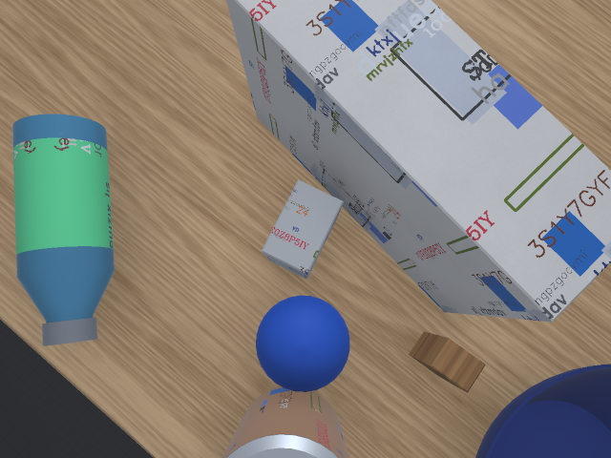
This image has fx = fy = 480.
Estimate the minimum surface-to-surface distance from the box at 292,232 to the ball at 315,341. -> Approximately 1.1 centimetres.
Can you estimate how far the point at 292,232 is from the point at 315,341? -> Approximately 6.1 centimetres.
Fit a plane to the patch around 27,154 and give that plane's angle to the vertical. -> Approximately 72 deg.
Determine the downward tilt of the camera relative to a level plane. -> Approximately 82 deg.
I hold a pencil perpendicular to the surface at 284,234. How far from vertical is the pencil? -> Approximately 0 deg.
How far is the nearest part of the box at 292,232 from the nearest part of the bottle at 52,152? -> Approximately 9.7 centimetres.
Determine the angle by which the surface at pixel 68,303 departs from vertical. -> Approximately 54 deg.
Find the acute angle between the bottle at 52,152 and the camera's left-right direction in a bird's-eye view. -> Approximately 83 deg.
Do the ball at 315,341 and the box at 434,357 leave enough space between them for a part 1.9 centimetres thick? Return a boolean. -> True
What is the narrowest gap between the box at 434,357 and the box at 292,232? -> Approximately 8.3 centimetres.
